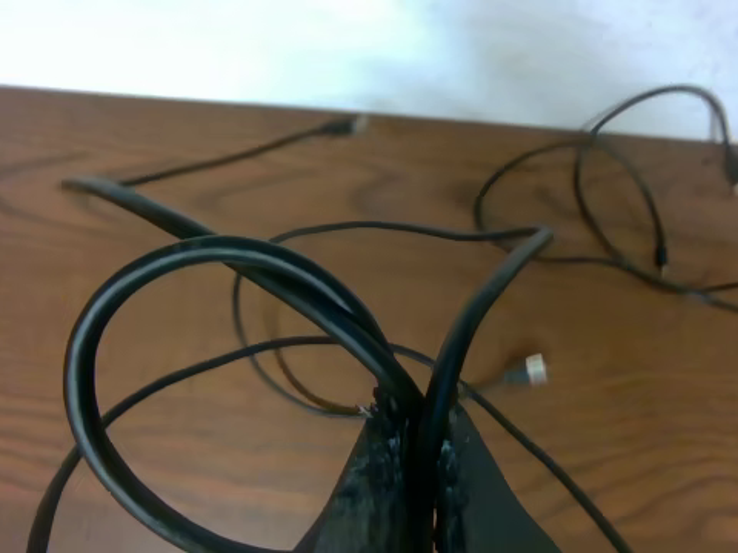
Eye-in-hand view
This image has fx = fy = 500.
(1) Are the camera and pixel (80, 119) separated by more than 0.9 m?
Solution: No
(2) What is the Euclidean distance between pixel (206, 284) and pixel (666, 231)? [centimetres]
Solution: ~41.1 cm
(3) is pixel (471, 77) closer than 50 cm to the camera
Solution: Yes
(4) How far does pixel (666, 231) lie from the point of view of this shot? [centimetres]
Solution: ~43.9 cm
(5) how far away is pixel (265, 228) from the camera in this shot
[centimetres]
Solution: ~44.1 cm
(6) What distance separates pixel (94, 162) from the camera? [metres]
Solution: ~0.462 m
